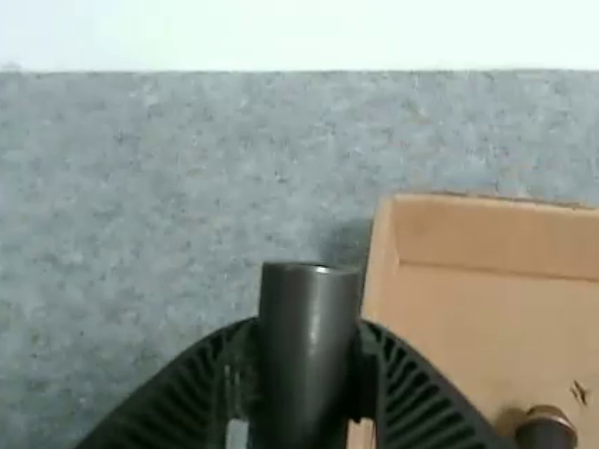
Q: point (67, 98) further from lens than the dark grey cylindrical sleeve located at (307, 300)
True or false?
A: true
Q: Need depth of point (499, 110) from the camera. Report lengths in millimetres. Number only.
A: 366
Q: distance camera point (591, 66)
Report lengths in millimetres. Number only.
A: 397
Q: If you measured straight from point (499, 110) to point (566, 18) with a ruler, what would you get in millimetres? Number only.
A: 74
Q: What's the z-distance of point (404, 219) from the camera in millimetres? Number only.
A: 261
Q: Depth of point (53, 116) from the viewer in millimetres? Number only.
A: 374
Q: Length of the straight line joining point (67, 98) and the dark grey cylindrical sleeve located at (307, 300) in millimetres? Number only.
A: 322
